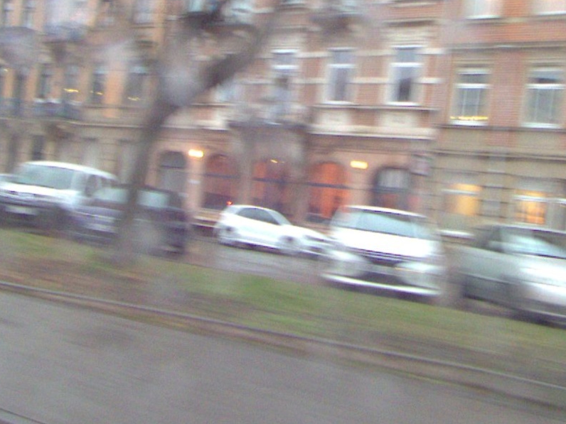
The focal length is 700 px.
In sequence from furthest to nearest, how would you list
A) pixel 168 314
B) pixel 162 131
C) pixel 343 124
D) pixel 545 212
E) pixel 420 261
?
pixel 343 124
pixel 545 212
pixel 420 261
pixel 162 131
pixel 168 314

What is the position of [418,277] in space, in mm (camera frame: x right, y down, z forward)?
(1984, 928, 10418)

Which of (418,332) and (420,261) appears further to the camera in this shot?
(420,261)

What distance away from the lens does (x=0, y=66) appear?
37.8m

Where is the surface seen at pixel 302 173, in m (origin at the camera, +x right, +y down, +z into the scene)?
(0.70, -1.39, 26.73)

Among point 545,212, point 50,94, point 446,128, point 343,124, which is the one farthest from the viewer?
point 50,94

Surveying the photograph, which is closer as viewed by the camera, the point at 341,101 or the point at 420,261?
the point at 420,261

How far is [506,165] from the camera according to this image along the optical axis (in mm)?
22829

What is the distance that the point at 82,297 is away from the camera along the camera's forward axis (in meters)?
8.10

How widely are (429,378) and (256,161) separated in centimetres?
2236

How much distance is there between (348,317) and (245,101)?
835 inches

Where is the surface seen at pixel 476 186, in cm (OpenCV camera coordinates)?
(629, -79, 2329)

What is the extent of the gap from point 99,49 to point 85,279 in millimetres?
2856

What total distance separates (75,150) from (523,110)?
2112 cm

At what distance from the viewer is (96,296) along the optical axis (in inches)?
321

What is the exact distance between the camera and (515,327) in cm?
878

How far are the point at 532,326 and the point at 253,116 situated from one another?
798 inches

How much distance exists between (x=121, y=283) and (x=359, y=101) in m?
18.1

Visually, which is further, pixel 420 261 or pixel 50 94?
pixel 50 94

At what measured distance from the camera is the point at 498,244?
11.1 m

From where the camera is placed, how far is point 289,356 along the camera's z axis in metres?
6.52

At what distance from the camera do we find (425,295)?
34.4 ft

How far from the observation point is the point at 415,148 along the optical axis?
79.3 feet
